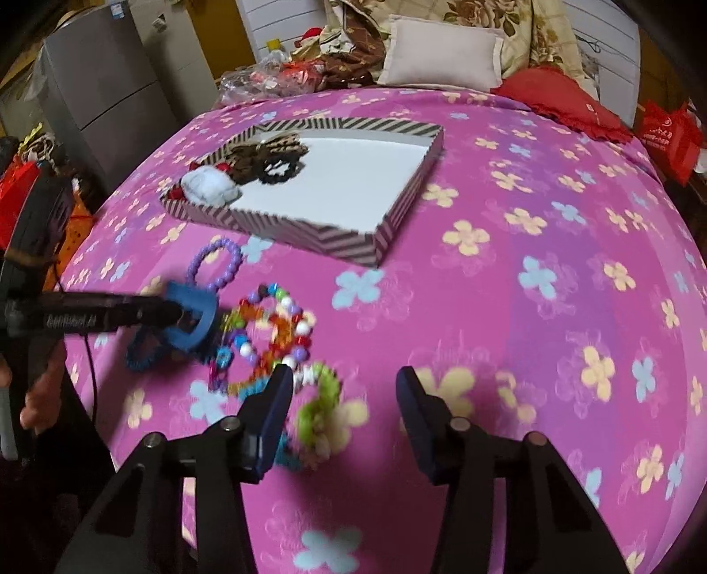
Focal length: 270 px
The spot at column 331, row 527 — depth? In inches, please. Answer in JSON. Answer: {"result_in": 4.4}
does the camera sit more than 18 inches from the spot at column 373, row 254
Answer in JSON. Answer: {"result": false}
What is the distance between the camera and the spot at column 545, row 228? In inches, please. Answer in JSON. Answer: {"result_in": 7.8}
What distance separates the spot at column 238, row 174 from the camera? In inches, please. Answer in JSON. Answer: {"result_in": 12.5}
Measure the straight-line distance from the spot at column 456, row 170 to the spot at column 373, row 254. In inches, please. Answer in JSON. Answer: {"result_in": 7.1}
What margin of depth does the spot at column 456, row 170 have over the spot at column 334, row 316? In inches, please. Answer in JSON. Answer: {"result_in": 3.0}
